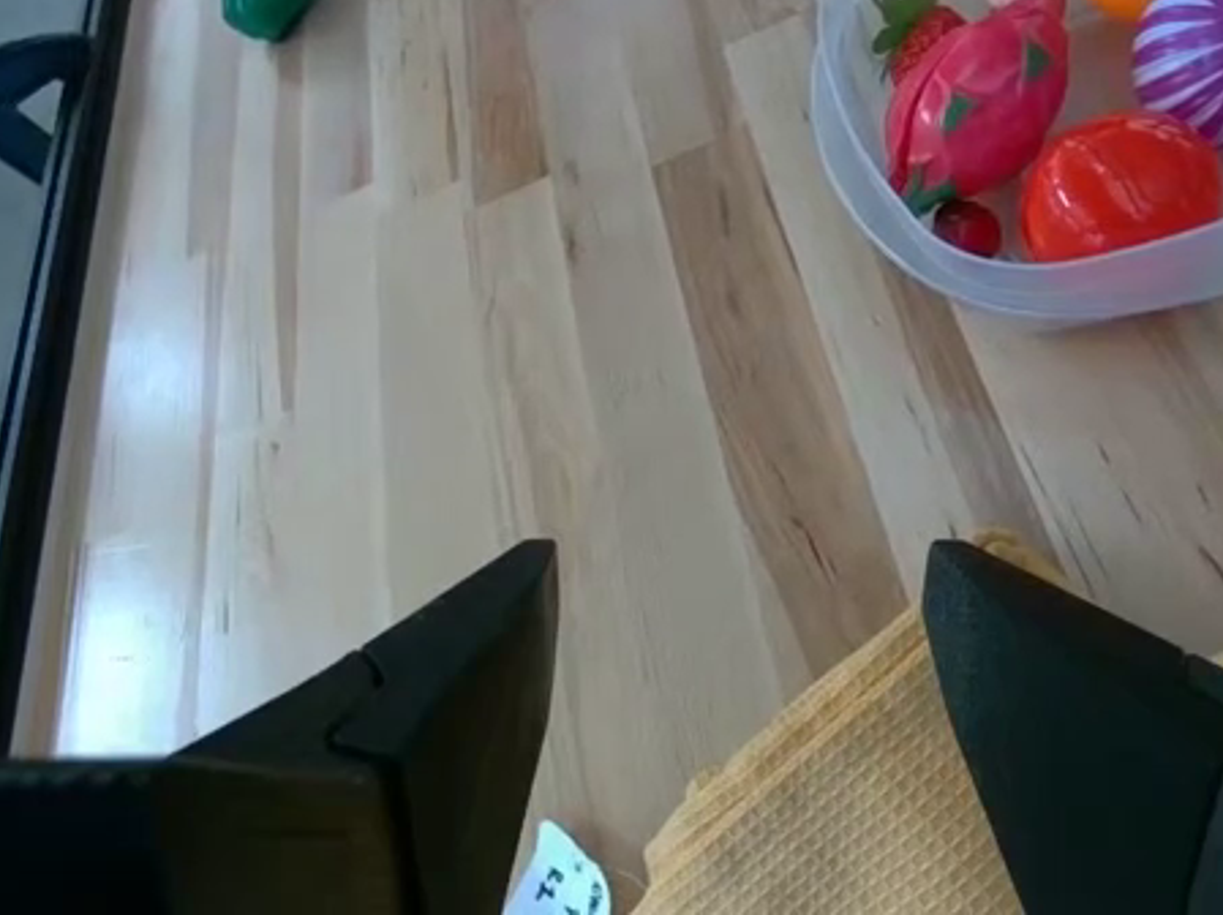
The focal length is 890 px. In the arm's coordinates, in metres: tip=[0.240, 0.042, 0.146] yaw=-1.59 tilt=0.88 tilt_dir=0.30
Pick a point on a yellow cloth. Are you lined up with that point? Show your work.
Yellow cloth: at (832, 823)
Where the gripper would land if lowered straight down: (904, 729)
Error right in the picture ≈ -0.021 m
Error up in the picture ≈ -0.020 m
Picture right, in the arm's axes = (cos(yaw), sin(yaw)) = (cos(-1.59), sin(-1.59)) = (-0.019, -1.000)
Picture up, in the arm's axes = (-sin(yaw), cos(yaw)) = (1.000, -0.019)
Move = error right * picture right + error up * picture up = -0.021 * (-0.019, -1.000) + (-0.020) * (1.000, -0.019) = (-0.020, 0.021) m
Target = tip + move = (0.240, 0.042) + (-0.020, 0.021) = (0.220, 0.063) m
Length of the move = sqrt((-0.020)^2 + 0.021^2) = 0.029 m
Lined up (within 0.02 m)? 0.029 >= 0.02, so no
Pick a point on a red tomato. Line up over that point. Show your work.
Red tomato: at (1129, 183)
Where the gripper would land if lowered straight down: (904, 729)
Error right in the picture ≈ 0.079 m
Error up in the picture ≈ 0.146 m
Picture right, in the arm's axes = (cos(yaw), sin(yaw)) = (cos(-1.59), sin(-1.59)) = (-0.019, -1.000)
Picture up, in the arm's axes = (-sin(yaw), cos(yaw)) = (1.000, -0.019)
Move = error right * picture right + error up * picture up = 0.079 * (-0.019, -1.000) + 0.146 * (1.000, -0.019) = (0.144, -0.082) m
Target = tip + move = (0.240, 0.042) + (0.144, -0.082) = (0.384, -0.040) m
Length of the move = sqrt(0.144^2 + (-0.082)^2) = 0.166 m
Already lined up (within 0.02 m)? 0.166 >= 0.02, so no
